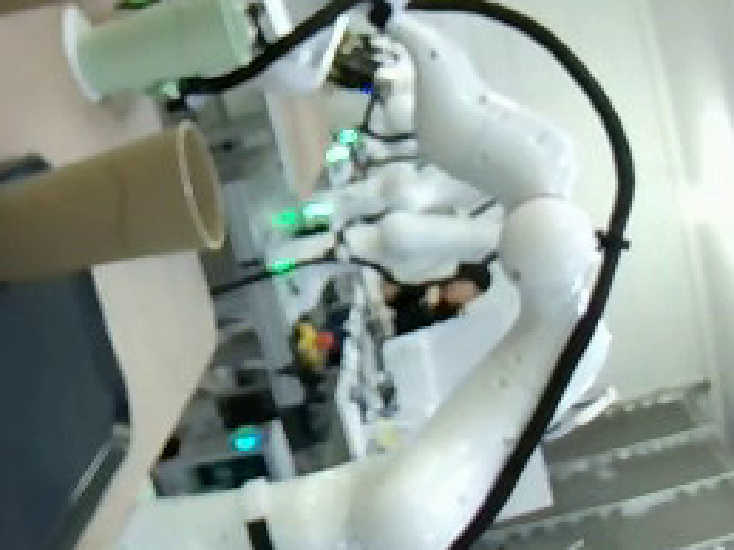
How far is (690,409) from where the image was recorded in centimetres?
538.1

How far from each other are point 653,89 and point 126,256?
16.272 ft

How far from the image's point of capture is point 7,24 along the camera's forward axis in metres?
0.814

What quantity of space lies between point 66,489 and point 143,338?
274 millimetres

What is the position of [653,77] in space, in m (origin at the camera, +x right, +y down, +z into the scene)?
(1.516, -1.005, 5.236)

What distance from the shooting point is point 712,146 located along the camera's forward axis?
467.5 cm

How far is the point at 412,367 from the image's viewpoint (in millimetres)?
2856

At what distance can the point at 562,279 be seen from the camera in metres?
1.113

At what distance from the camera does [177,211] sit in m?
0.647

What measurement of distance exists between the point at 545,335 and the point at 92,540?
56.1 cm

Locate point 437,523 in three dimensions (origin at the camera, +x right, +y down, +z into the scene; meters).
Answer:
(0.079, 0.259, 1.071)

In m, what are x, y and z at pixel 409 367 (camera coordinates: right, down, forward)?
(0.121, 0.254, 2.861)

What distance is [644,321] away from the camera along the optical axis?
5467 millimetres

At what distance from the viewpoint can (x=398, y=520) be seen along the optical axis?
107.1cm

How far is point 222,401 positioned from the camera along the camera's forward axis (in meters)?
2.851
